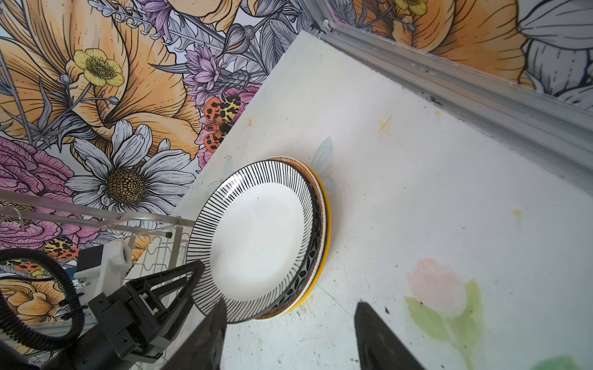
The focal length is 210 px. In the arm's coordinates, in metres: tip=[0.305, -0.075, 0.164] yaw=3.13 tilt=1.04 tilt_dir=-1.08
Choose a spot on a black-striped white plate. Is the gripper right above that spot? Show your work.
Black-striped white plate: at (254, 230)
Where the gripper would land: (388, 299)
Gap right in the picture: about -0.178 m
Gap up in the picture: about 0.088 m
Picture right, in the arm's axes = (cos(yaw), sin(yaw)) = (cos(3.13), sin(3.13)) = (-1.000, 0.012)
Picture up, in the arm's axes = (-sin(yaw), cos(yaw)) = (-0.012, -1.000)
Move = gap right * picture right + gap up * picture up = -0.178 * (-1.000, 0.012) + 0.088 * (-0.012, -1.000) = (0.177, -0.090) m
Goal = tip + move = (0.305, -0.075) + (0.177, -0.090) = (0.482, -0.165) m
Distance to move = sqrt(0.177^2 + (-0.090)^2) = 0.199 m
Lined up (within 0.02 m)? 0.199 >= 0.02, so no
